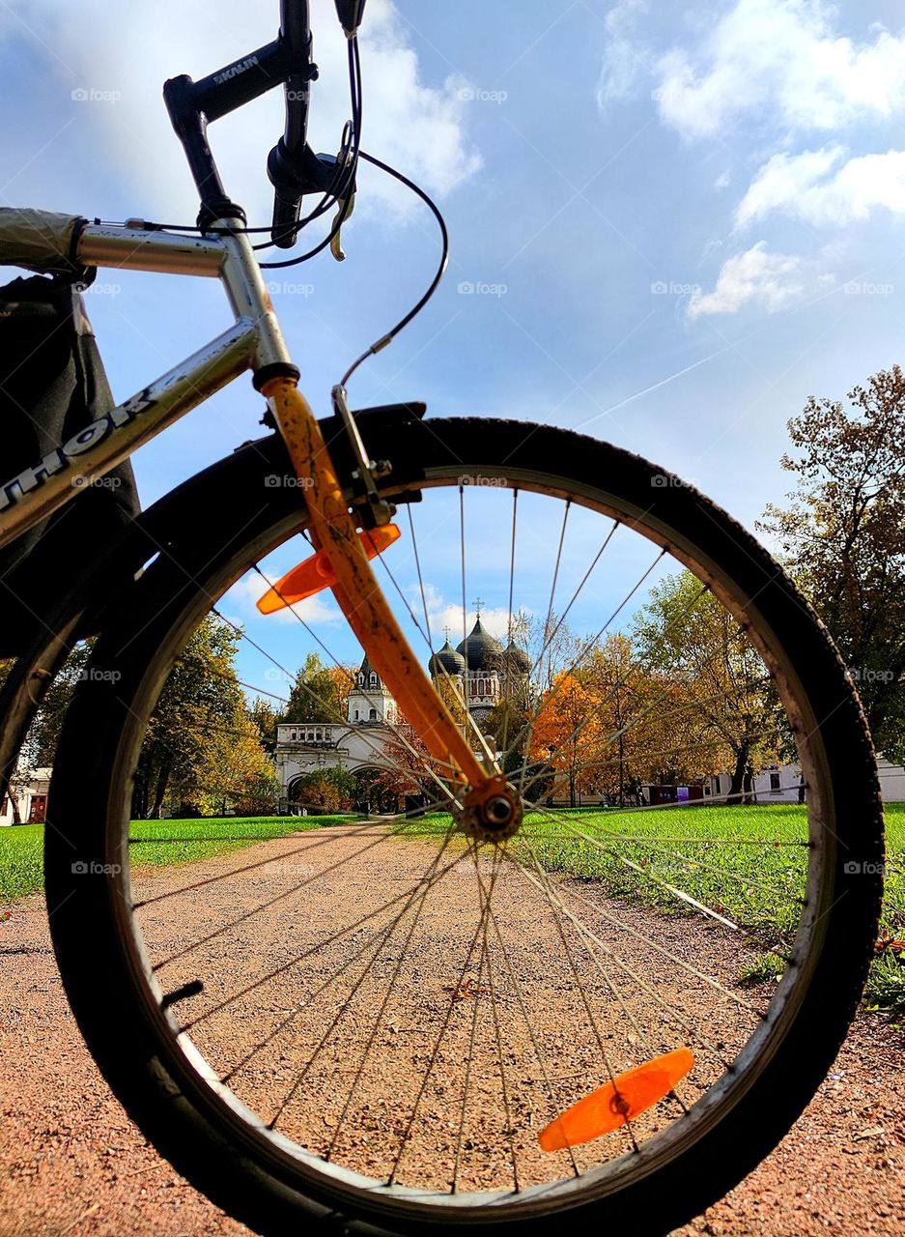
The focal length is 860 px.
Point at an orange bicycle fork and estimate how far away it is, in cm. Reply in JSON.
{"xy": [381, 622], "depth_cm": 74.7}
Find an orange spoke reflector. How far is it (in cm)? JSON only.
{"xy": [617, 1101], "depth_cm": 68.0}
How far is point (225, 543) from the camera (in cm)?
71.2
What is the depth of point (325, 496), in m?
0.73
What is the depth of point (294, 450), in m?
0.73
